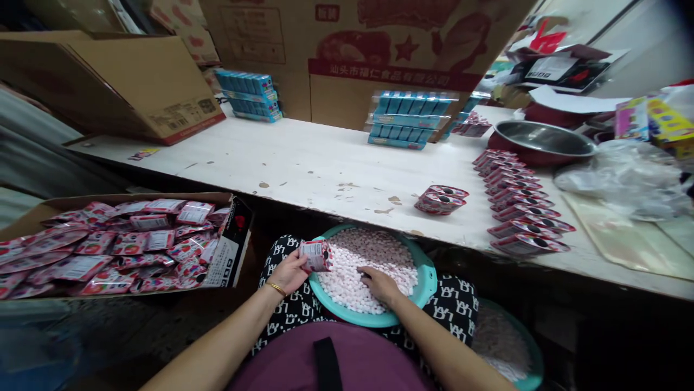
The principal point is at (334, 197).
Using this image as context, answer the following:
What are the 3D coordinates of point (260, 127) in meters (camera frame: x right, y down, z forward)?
(-0.335, -0.416, 0.771)

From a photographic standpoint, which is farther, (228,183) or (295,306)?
(228,183)

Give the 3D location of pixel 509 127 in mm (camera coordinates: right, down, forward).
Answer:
(645, -341, 633)

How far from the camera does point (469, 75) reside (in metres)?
0.492

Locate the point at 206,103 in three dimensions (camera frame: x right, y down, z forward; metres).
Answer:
(-0.525, -0.502, 0.698)

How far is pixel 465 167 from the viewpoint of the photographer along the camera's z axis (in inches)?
23.57

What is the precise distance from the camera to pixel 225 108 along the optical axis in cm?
88.9

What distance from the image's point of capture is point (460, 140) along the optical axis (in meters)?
0.737

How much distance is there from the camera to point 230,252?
45.2 cm

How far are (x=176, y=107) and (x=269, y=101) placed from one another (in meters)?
0.326

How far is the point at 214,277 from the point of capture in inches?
15.08

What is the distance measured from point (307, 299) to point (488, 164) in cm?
71.9

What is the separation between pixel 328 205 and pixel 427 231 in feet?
0.831

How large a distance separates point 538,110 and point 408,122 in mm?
809

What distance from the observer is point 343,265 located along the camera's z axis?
468mm

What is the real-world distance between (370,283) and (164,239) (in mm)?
575

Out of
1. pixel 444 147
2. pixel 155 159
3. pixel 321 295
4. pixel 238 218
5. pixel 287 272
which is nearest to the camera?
pixel 287 272

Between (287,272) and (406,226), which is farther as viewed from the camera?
(406,226)

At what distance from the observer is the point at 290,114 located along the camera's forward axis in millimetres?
805

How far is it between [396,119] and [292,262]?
2.140ft

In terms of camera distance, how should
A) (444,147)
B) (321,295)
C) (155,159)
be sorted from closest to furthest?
(321,295) → (155,159) → (444,147)

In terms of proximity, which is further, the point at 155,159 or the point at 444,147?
the point at 444,147

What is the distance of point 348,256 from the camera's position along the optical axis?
1.619 feet
